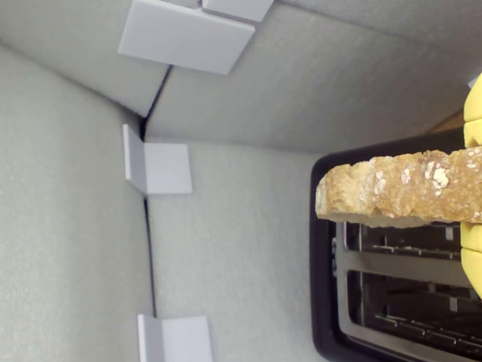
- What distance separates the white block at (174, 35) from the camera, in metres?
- 0.433 m
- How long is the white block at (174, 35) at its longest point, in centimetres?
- 12.2 cm
